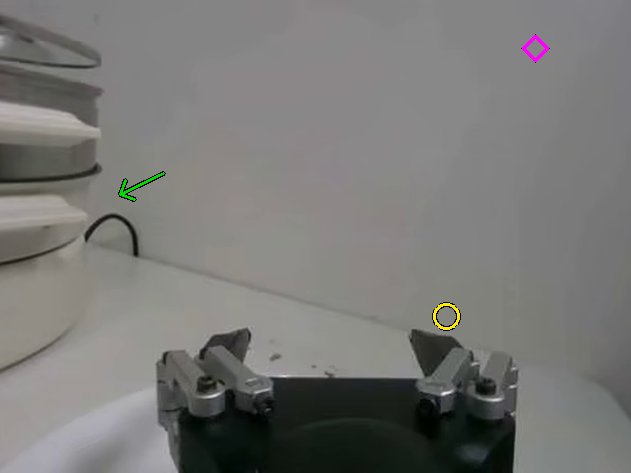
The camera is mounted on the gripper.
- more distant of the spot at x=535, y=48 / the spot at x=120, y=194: the spot at x=120, y=194
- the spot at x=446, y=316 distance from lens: 20.2 inches
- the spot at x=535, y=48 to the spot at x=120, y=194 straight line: 22.0 inches
